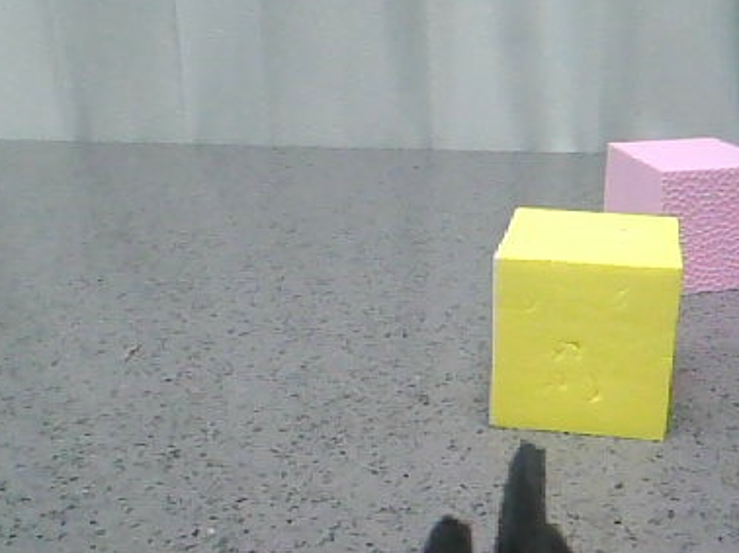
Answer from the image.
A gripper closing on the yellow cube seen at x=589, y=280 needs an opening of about 5.8 cm.
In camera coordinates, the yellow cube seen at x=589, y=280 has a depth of 30.3 cm.
